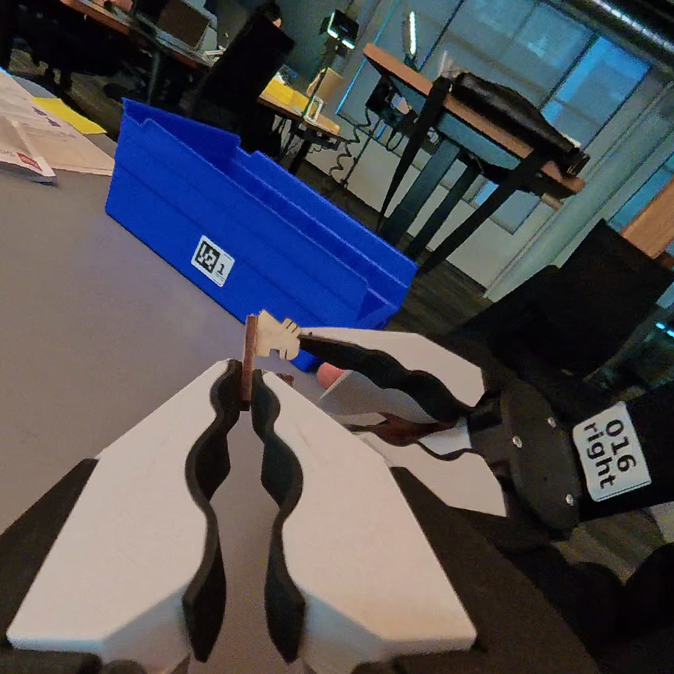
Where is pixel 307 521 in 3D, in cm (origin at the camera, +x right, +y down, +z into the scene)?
(-0.5, 3.2, 7.8)

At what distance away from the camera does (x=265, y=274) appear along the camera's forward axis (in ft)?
1.44

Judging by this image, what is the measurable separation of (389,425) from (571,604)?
20.0 cm

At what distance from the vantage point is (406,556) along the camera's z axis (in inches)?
2.92

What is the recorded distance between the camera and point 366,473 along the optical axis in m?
0.09

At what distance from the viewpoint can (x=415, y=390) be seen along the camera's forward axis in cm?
21.8

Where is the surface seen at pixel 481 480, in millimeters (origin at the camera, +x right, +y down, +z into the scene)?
(57, 61, 204)

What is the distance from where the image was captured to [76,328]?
307 mm

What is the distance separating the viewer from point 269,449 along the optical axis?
10.2cm

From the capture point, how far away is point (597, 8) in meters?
5.56

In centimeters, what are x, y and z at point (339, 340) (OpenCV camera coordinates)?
(-0.1, 0.3, 18.5)

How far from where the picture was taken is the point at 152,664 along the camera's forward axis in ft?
0.19

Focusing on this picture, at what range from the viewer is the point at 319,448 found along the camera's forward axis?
0.10 metres
